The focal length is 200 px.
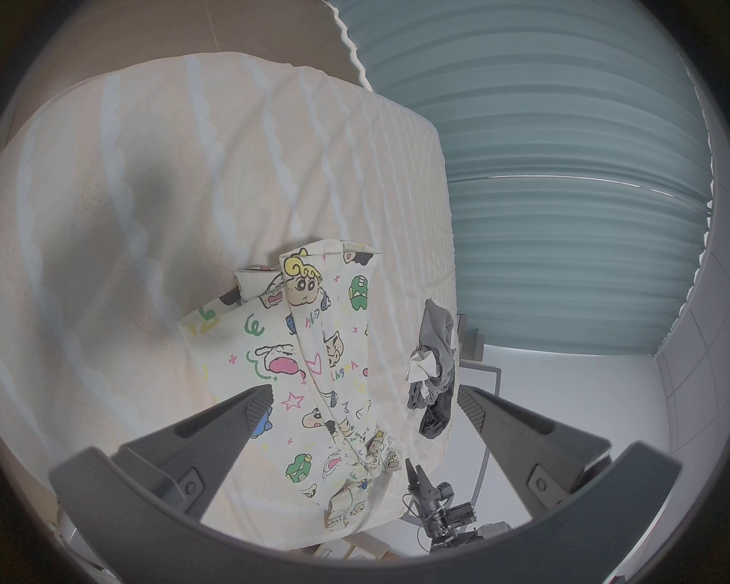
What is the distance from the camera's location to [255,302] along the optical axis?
145 millimetres

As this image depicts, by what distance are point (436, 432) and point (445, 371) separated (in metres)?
0.477

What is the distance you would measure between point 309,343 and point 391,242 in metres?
0.284

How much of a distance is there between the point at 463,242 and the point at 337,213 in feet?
4.627

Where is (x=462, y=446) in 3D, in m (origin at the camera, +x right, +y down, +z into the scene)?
(0.765, 1.208, 1.202)

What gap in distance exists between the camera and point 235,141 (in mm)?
128

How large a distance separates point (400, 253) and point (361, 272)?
0.674ft

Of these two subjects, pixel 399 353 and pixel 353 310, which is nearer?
pixel 353 310

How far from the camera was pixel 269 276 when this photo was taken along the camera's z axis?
0.153m

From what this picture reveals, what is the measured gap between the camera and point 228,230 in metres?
0.139

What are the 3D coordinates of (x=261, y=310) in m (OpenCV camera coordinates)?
(-0.084, 0.015, 0.149)

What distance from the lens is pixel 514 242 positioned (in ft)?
3.878

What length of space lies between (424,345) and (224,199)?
24.17 inches

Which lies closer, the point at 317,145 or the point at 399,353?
the point at 317,145

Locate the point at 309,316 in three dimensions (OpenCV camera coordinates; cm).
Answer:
(-5.2, 2.3, 18.2)

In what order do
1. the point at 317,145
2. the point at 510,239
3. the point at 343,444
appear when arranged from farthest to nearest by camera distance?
1. the point at 510,239
2. the point at 343,444
3. the point at 317,145

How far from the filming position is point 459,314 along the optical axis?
187.9cm

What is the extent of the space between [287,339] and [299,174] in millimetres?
178

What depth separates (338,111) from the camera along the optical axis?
0.236 metres

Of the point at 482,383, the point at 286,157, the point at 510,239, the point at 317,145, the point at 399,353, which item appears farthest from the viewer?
the point at 482,383

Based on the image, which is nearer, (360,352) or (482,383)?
(360,352)

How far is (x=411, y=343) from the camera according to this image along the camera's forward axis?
54.7 cm

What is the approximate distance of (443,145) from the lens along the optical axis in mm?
1031
